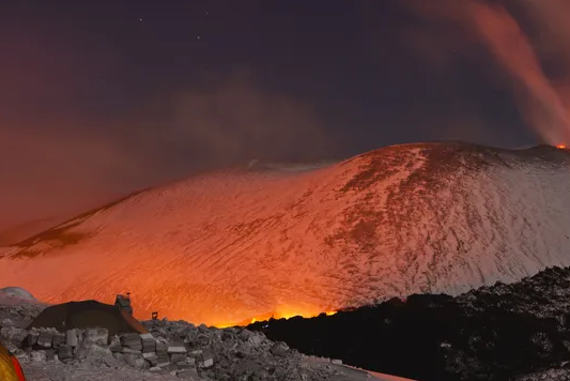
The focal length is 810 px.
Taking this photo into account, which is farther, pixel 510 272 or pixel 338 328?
pixel 510 272

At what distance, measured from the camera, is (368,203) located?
52352 millimetres

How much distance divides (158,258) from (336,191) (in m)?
12.9

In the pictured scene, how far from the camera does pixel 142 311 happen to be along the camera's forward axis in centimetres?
4292

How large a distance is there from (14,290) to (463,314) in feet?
60.5

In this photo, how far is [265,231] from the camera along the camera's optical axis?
167ft

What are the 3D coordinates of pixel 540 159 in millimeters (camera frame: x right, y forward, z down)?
(19821, 60870, -2403)

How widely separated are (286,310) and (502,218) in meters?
17.5

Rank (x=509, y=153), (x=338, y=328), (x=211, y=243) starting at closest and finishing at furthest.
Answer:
1. (x=338, y=328)
2. (x=211, y=243)
3. (x=509, y=153)

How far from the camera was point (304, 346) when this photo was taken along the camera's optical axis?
32.9 m

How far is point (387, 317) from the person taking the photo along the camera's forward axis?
3506 centimetres

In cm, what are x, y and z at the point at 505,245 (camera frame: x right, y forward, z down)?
(1338, 4762, 333)

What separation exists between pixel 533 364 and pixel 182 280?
901 inches

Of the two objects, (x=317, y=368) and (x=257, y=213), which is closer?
(x=317, y=368)

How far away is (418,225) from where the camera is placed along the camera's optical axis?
49.4 metres

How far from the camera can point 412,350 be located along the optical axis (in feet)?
102

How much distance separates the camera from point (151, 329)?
26204 millimetres

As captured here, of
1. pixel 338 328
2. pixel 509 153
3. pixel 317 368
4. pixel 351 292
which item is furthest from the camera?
pixel 509 153

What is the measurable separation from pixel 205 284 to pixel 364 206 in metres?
12.7

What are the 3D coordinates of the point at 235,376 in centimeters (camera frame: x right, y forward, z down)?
(-128, 2147, 495)

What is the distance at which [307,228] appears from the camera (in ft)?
164

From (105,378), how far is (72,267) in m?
34.3

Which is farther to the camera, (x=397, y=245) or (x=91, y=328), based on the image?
(x=397, y=245)
